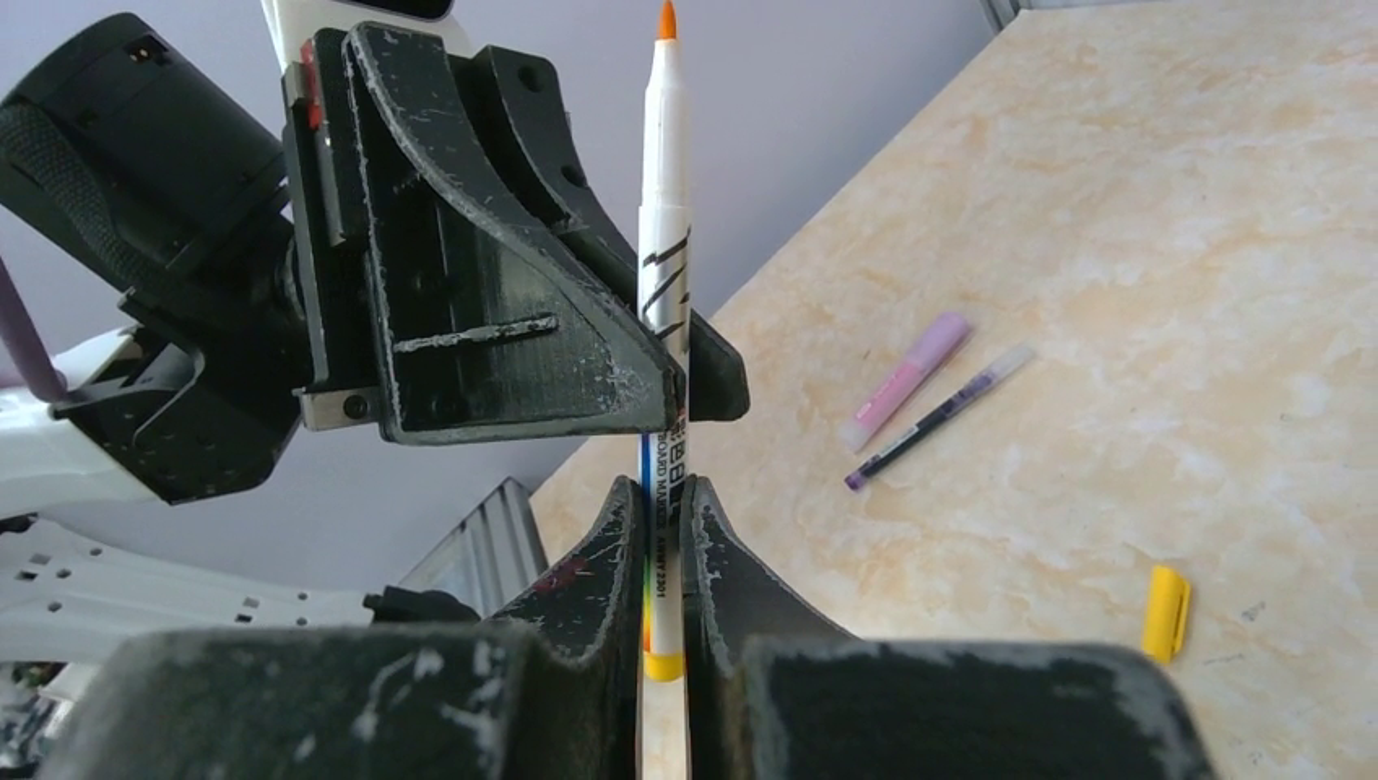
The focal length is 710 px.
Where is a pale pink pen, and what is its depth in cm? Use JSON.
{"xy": [949, 329], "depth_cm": 47.3}
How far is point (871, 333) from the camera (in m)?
0.544
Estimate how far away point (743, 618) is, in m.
0.078
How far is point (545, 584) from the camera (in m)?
0.090
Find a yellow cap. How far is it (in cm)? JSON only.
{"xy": [1169, 589], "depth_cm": 30.4}
